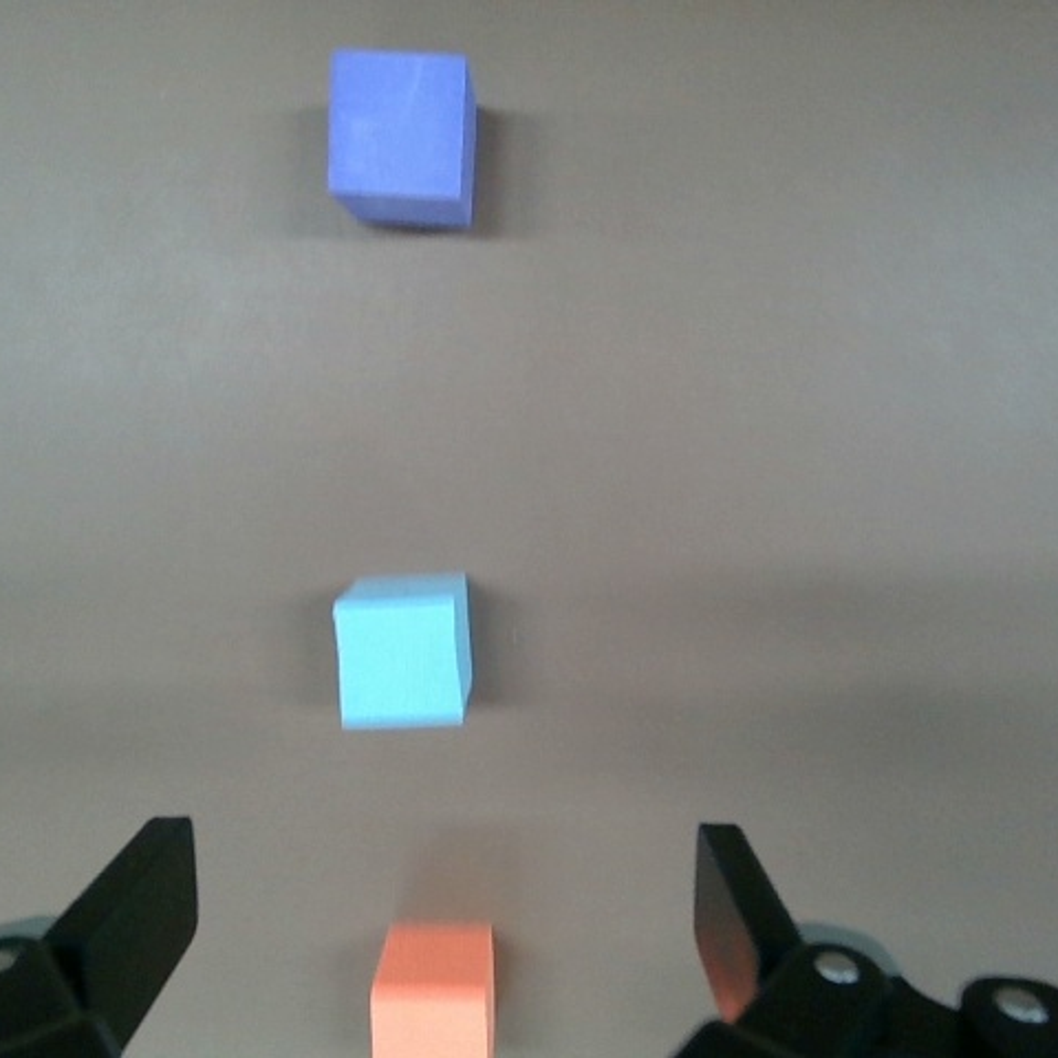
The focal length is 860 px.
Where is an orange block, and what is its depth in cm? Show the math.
Position in the image: (433, 986)
Edges: (373, 990), (492, 990)
Span in pixels = 492 − 373 = 119 px
Physical span ≈ 6.2 cm
Distance = focal length × physical span ÷ span in pixels = 860 × 6.2 ÷ 119 = 44.8 cm
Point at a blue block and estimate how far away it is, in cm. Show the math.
Position in the image: (400, 104)
Edges: (330, 136), (475, 142)
Span in pixels = √((475 − 330)² + (142 − 136)²) = 145 px
Physical span ≈ 6.3 cm
Distance = focal length × physical span ÷ span in pixels = 860 × 6.3 ÷ 145 = 37.4 cm
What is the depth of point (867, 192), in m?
0.424
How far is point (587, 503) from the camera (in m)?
0.450
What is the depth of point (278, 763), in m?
0.476
